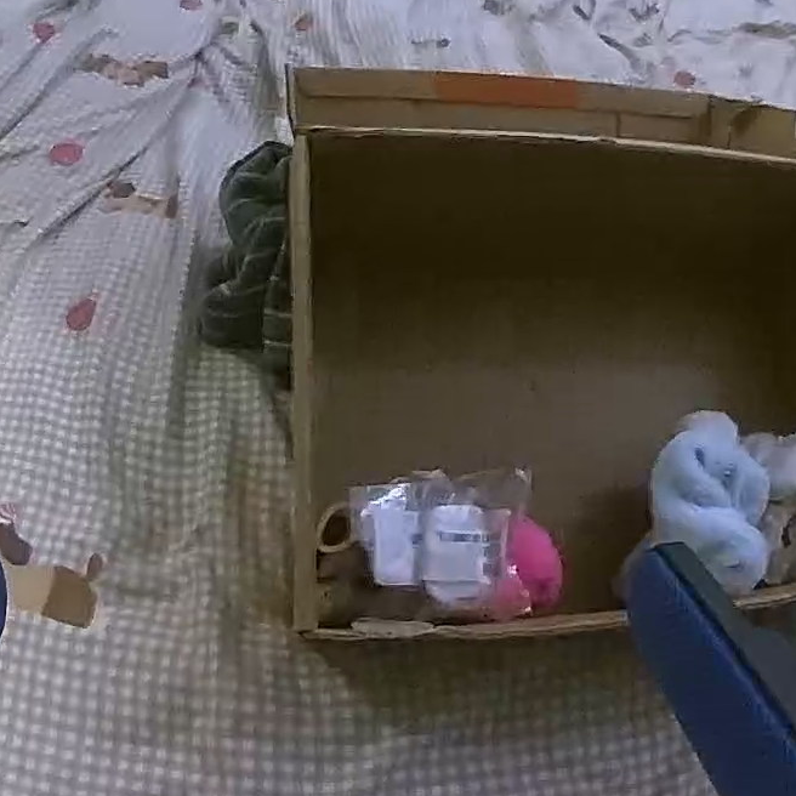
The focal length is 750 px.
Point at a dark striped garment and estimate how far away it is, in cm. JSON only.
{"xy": [250, 254], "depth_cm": 38.5}
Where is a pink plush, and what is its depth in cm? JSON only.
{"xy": [529, 557], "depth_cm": 27.5}
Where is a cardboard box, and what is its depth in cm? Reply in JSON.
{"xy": [606, 278], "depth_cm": 37.6}
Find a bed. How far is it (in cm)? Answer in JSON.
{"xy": [132, 715], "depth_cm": 25.4}
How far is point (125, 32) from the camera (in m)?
0.604
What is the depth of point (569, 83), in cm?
45.3
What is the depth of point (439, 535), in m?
0.269
